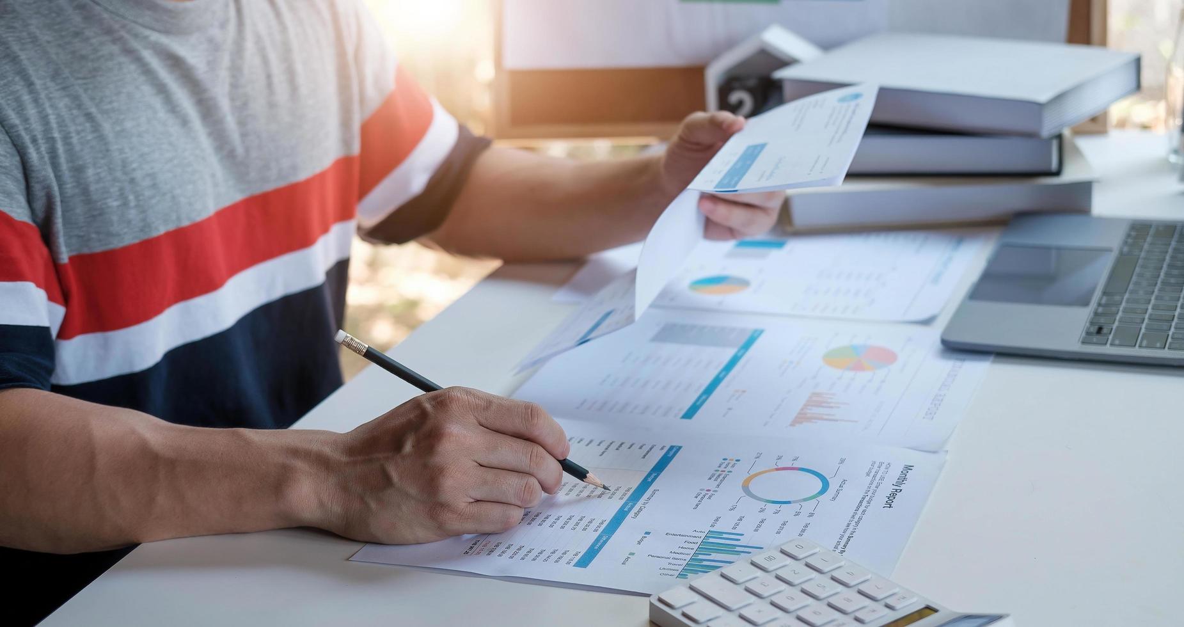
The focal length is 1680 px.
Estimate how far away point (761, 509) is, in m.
0.793
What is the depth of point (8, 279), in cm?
85.5
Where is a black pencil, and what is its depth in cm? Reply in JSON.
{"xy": [434, 388], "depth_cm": 87.4}
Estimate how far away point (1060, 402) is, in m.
0.884
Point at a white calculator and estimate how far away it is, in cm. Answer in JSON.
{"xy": [803, 596], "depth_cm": 71.2}
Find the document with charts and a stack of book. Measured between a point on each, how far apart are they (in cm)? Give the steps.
Document with charts: at (693, 511), depth ≈ 79.6 cm
Stack of book: at (961, 129), depth ≈ 119.8 cm
Difference across the image ≈ 31.1 cm
Depth difference = 119.8 − 79.6 = 40.2 cm
Total distance = √(difference across the image² + depth difference²) = √(31.1² + 40.2²) = 50.8 cm
